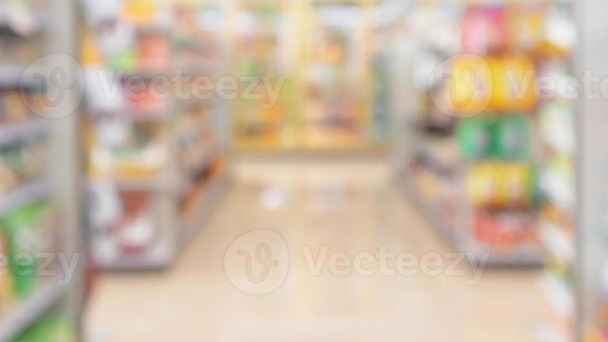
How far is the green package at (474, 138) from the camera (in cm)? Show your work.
Edges: (472, 117), (472, 160)
Actual span: about 32.9 cm
Span in pixels = 160 - 117 = 43 px
Focal length: about 740 px
Depth = focal length * actual span / span in pixels = 740 * 32.9 / 43 = 566.2 cm
